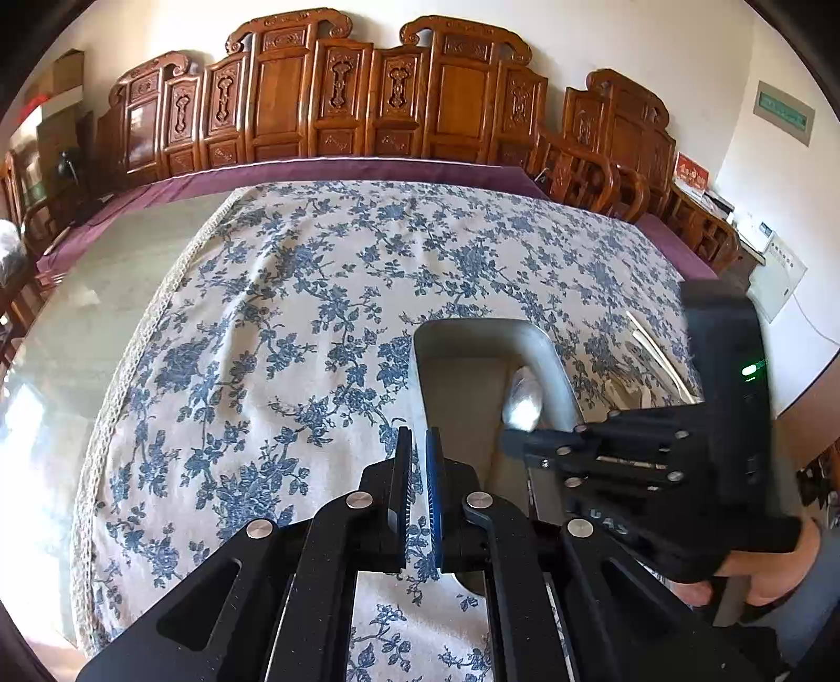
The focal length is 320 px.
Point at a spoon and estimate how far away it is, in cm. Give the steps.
Position in the image: (521, 402)
Edge pixels: (516, 429), (533, 373)
Size in pixels = √((533 − 516)² + (429 − 373)²) = 59 px
Physical size ≈ 3.7 cm
Distance from the camera = focal length × physical size ÷ size in pixels = 320 × 3.7 ÷ 59 = 20.1 cm
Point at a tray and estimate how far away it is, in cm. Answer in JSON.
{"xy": [546, 352], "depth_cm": 27.3}
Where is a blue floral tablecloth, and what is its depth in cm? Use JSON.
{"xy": [315, 294], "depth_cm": 34.6}
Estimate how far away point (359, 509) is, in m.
0.076
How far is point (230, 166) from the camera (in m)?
0.991
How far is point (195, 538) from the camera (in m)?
0.170
